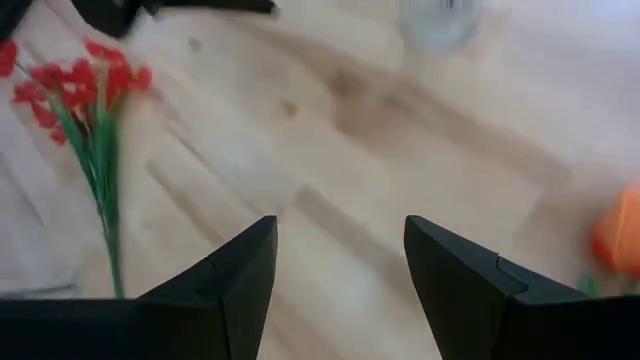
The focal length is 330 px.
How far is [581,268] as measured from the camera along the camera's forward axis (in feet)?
0.568

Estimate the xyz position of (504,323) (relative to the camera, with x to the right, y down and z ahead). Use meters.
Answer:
(0.036, 0.028, 0.061)

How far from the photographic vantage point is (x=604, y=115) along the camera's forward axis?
0.610 feet

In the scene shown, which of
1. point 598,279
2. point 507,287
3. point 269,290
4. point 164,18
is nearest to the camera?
point 507,287

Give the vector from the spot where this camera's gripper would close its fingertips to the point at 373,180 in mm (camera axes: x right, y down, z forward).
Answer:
(29, -17, 118)

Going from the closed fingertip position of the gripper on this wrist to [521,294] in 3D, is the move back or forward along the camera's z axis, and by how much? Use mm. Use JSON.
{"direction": "back", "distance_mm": 50}

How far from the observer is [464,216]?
20.1 cm

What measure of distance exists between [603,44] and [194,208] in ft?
1.022

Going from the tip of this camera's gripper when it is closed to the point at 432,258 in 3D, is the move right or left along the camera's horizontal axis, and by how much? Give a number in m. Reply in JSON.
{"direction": "right", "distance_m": 0.021}

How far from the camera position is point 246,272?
68 mm

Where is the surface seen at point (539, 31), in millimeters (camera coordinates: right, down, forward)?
(145, -96, 210)

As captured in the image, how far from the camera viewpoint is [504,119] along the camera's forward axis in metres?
0.205

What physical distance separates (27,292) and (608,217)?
0.492 metres

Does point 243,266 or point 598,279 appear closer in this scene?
point 243,266

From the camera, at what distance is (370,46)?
25.3cm

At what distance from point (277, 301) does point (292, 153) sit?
0.111 m

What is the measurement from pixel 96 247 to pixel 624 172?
1.360 ft

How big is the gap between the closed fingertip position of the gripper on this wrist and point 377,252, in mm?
114

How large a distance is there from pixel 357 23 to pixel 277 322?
0.783 ft

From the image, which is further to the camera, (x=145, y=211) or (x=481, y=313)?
(x=145, y=211)

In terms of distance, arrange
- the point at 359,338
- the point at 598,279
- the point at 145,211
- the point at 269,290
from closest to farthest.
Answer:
the point at 269,290, the point at 598,279, the point at 359,338, the point at 145,211

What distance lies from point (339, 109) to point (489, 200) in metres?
0.123

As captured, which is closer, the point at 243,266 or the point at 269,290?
the point at 243,266

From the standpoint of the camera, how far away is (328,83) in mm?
260

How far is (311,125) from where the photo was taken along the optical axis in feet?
0.841

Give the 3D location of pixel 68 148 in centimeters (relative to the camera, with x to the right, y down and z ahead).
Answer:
(-28.5, -3.4, 36.7)

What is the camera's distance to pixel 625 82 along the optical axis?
186 mm
